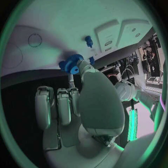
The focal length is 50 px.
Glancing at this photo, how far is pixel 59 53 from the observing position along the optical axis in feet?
0.316

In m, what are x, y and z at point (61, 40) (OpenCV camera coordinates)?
(-0.042, -0.065, 0.068)

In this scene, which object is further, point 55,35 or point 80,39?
point 80,39

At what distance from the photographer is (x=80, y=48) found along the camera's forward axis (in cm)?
11.4

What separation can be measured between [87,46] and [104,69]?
1.589 meters

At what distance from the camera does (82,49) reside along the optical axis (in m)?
0.122

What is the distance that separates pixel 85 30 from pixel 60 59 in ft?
0.301

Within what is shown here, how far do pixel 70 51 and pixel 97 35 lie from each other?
0.239 feet

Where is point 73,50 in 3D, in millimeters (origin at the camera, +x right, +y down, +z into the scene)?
(-28, -71, 112)

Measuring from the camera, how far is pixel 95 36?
0.086m

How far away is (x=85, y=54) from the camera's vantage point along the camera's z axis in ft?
0.499

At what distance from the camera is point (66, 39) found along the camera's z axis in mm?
72

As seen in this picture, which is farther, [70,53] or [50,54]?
[70,53]

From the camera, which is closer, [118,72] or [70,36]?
[70,36]

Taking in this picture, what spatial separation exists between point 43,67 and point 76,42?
4.54 inches

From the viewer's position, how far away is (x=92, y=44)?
89mm

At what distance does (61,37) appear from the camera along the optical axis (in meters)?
0.063

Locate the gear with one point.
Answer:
(73, 64)
